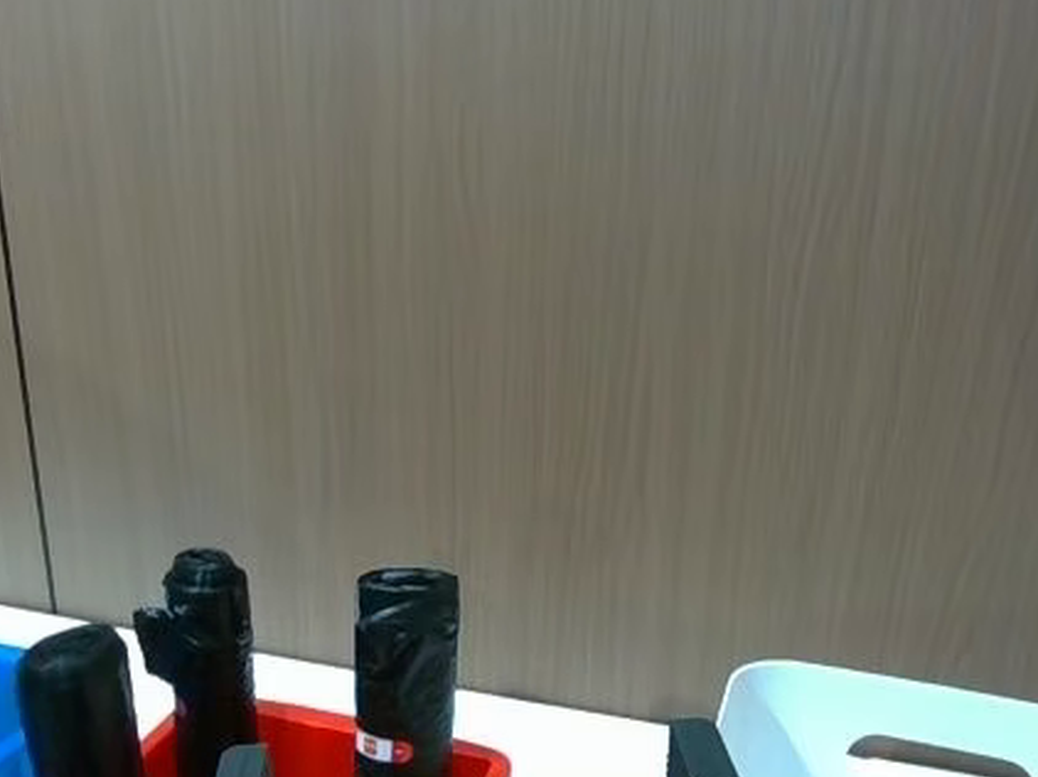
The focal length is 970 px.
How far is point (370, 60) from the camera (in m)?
0.554
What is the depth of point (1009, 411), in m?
0.505
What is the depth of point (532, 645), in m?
0.635
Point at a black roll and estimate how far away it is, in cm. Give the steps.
Location: (407, 630)
Edge pixels: (358, 743), (449, 748)
Size in the image = √((449 - 358)² + (748 - 743)²) = 91 px
Actual size ≈ 4.1 cm
Depth = focal length × actual size / size in the image = 970 × 4.1 / 91 = 43.7 cm
